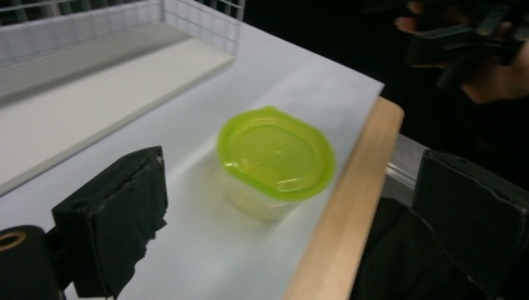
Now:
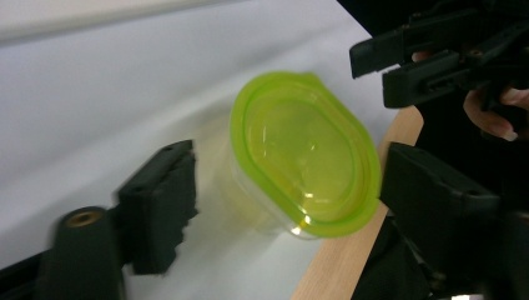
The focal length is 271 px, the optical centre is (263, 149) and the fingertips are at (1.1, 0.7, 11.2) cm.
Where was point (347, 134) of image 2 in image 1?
[303, 136]
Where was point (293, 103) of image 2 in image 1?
[259, 128]
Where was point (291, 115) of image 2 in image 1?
[257, 136]
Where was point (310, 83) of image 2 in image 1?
[269, 112]
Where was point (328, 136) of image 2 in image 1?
[289, 141]
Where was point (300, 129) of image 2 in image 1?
[265, 142]
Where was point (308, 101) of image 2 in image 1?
[270, 124]
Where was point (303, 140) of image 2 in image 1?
[272, 149]
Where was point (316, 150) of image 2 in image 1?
[283, 152]
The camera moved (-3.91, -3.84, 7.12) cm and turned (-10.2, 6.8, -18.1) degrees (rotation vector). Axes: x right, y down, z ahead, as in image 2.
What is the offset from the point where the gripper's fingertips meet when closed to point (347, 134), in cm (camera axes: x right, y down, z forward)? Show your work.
Same point in image 1: (303, 136)
Lens distortion: small
With the camera's turn undone = (303, 136) rotated by (10.2, -6.8, 18.1) degrees = (281, 96)
Disparity in x = 281 - 347 = -66 px
Pixels from centre = 281 - 263 = 18 px
Depth = (focal length × move right - pixels from centre × move ahead) / disparity = (271 × (-3.91) - 18 × 7.12) / (-66) = (-1059.61 - 128.16) / (-66) = -1187.77 / (-66) = 18.0 cm
Right of the camera = (x - centre x) × depth / focal length = (347 - 263) × 18.0 / 271 = 5.6 cm
Down from the camera = (y - centre y) × depth / focal length = (134 - 149) × 18.0 / 271 = -1.0 cm
From the fingertips = (right, down, depth) - fingertips = (5.6, -1.0, 18.0) - (1.1, 0.7, 11.2) = (4.5, -1.7, 6.8) cm
Between the fingers? no
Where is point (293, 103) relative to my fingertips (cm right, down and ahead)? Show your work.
Same point in image 1: (259, 128)
Lens distortion: small
With the camera's turn undone = (259, 128) rotated by (10.2, -6.8, 18.1) degrees = (241, 73)
Disparity in x = 241 - 293 = -52 px
Pixels from centre = 241 - 263 = -22 px
Depth = (focal length × move right - pixels from centre × move ahead) / disparity = (271 × (-3.91) - (-22) × 7.12) / (-52) = (-1059.61 - (-156.64)) / (-52) = -902.97 / (-52) = 17.4 cm
Right of the camera = (x - centre x) × depth / focal length = (293 - 263) × 17.4 / 271 = 1.9 cm
Down from the camera = (y - centre y) × depth / focal length = (103 - 149) × 17.4 / 271 = -3.0 cm
From the fingertips = (right, down, depth) - fingertips = (1.9, -3.0, 17.4) - (1.1, 0.7, 11.2) = (0.8, -3.7, 6.2) cm
Between the fingers? no
